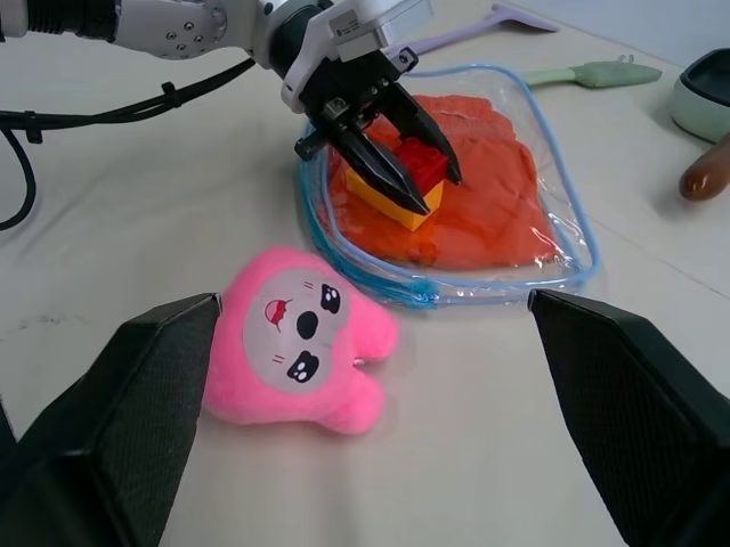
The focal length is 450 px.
Prompt: So how far away from us is the surface at (x=341, y=201) in this picture? Reply in plain English.
Response: About 31.2 centimeters.

Prompt: Which of the surface at (x=568, y=339) or the surface at (x=452, y=531) is the shorter distance from the camera? Reply in plain English.
Response: Pretty sure it's the surface at (x=568, y=339).

Prompt: What's nearer the camera in this picture, the surface at (x=355, y=305) or the surface at (x=608, y=89)? Reply in plain English.
Response: It's the surface at (x=355, y=305).

Prompt: what depth is the surface at (x=423, y=448) at
Reply in plain English.
Response: It's 23.4 centimeters away.

Prompt: Depth to the surface at (x=658, y=203), please. Reply in plain English.
Response: 37.8 centimeters.

Prompt: Calculate the distance from the surface at (x=568, y=339) to the surface at (x=355, y=305). Reply in plain English.
Response: About 14.0 centimeters.

